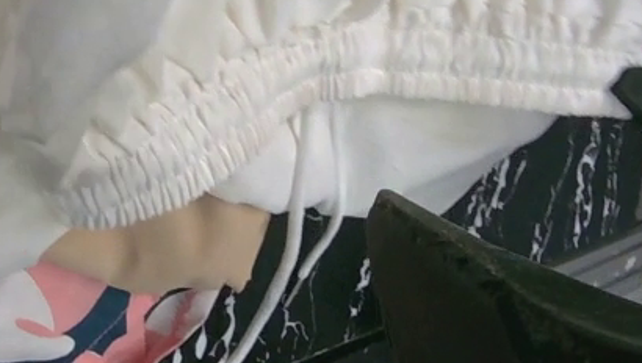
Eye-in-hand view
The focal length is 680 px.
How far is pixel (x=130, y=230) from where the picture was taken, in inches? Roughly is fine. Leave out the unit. 10
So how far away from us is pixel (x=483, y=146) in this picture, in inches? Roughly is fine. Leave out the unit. 15
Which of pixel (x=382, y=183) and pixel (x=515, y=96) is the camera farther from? pixel (x=382, y=183)
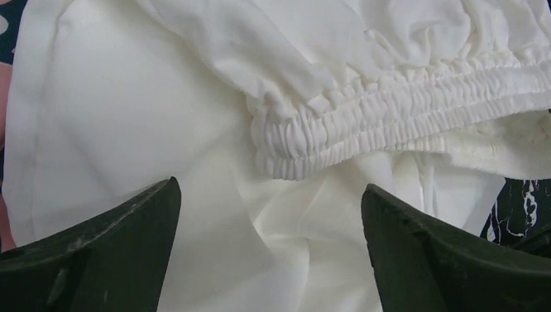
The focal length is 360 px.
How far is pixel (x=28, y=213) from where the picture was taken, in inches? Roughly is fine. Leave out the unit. 6
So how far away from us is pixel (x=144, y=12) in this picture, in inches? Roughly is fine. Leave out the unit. 5
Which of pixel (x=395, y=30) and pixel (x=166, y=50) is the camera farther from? pixel (x=395, y=30)
